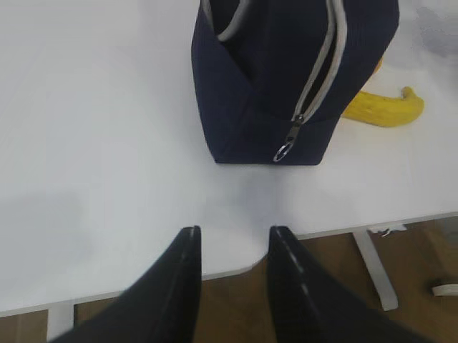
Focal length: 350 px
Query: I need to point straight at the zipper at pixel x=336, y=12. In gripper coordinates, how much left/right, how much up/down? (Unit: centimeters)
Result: right 7.9 / up 8.4
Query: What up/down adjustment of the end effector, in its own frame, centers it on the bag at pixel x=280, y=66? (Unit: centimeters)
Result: up 4.3
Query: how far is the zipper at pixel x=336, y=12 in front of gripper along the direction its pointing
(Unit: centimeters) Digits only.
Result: 19.7
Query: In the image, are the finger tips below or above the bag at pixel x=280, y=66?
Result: below
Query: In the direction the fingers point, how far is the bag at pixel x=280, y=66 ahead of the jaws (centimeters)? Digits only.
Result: 20.8
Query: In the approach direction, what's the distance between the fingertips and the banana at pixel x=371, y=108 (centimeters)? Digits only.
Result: 38.9
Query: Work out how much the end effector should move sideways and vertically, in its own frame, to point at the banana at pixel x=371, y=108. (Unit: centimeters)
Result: right 19.3 / down 3.5
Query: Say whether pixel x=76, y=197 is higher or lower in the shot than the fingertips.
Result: higher
